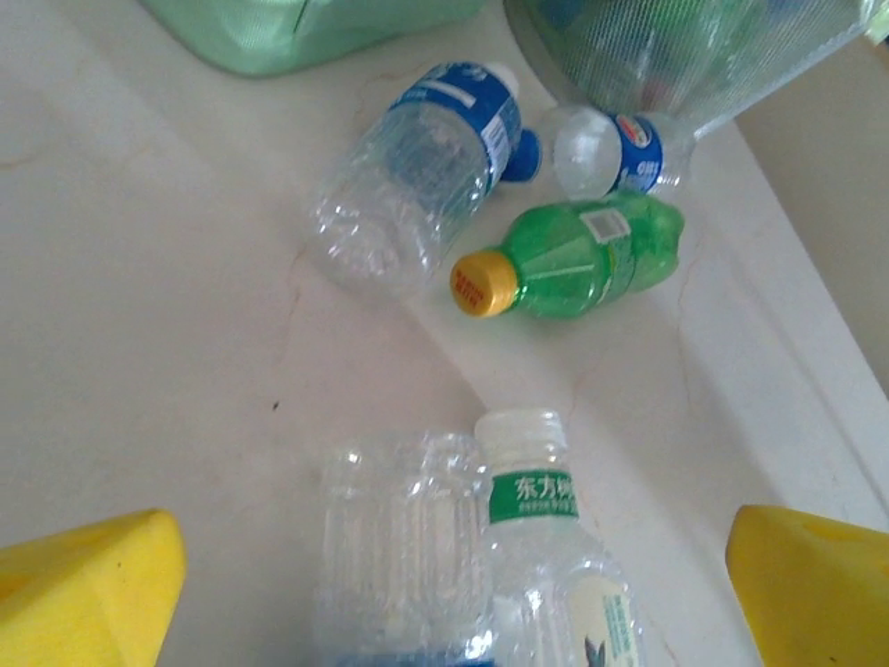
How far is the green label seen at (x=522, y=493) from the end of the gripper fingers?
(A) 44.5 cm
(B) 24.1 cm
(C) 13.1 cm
C

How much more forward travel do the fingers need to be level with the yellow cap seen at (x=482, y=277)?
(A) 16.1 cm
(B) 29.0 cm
A

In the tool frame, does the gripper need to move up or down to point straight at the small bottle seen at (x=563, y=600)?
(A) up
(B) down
B

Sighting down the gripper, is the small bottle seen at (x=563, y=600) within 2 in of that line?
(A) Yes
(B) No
B

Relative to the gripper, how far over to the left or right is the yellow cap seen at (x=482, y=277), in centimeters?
Right: 1.4 cm.

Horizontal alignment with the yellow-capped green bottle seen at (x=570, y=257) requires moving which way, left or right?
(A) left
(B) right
B

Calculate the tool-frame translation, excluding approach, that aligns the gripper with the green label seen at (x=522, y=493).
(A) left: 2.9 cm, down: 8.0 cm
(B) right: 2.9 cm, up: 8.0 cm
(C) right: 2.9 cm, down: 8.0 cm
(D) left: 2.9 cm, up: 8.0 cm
C

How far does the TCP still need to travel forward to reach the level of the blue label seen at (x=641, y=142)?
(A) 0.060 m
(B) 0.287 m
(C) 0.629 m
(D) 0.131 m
B

